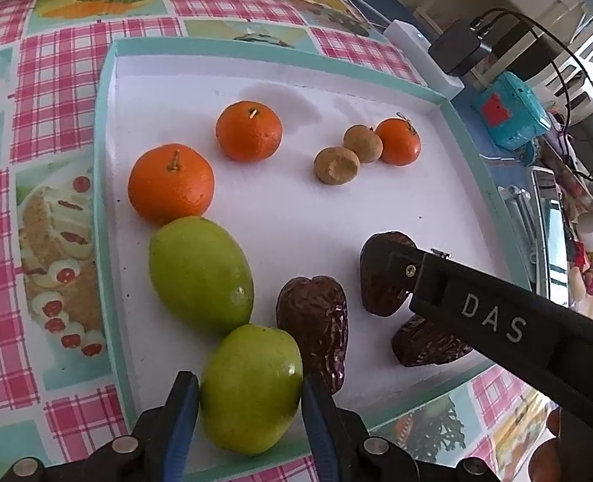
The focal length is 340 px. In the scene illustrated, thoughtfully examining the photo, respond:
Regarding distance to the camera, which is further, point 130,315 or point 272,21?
point 272,21

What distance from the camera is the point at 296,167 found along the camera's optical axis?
0.206m

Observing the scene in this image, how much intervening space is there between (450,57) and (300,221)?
0.310m

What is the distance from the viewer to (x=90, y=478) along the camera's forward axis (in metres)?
0.051

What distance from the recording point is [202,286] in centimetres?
12.1

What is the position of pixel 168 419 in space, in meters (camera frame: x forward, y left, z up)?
(0.082, 0.035, -0.050)

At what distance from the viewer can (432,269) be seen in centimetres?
9.4

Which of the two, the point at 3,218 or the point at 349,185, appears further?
the point at 349,185

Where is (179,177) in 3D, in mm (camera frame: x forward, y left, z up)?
(134, 48, 27)

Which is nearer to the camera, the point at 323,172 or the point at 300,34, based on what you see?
the point at 323,172

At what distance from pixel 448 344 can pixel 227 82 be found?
8.49 inches

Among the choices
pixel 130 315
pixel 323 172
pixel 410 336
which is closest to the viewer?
pixel 130 315

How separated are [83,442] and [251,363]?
0.084 m

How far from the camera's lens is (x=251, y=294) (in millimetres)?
135

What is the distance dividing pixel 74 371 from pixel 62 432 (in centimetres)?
2.8

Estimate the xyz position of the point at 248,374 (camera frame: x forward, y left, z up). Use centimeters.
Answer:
(11.1, 1.6, -4.6)

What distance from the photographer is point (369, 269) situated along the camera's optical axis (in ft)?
0.570

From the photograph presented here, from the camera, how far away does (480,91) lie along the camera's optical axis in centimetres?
47.1

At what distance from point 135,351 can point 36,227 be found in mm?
81

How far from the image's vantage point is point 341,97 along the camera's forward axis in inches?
10.29

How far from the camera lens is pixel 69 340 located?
0.389 ft

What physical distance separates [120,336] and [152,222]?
52mm

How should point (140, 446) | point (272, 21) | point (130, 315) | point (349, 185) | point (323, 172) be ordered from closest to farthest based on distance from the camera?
point (140, 446)
point (130, 315)
point (323, 172)
point (349, 185)
point (272, 21)
